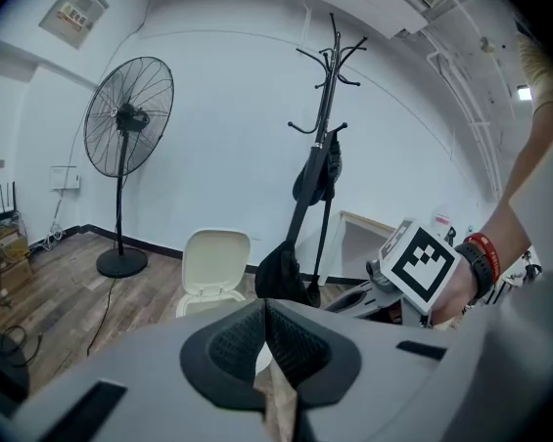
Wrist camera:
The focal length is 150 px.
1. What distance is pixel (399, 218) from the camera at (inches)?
61.1 inches
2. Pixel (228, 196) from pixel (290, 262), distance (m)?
0.827 meters
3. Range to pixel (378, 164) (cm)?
133.6 centimeters
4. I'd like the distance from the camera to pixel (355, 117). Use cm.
118.7 centimeters
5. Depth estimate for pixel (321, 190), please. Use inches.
26.1 inches
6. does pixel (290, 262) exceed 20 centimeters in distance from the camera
Yes
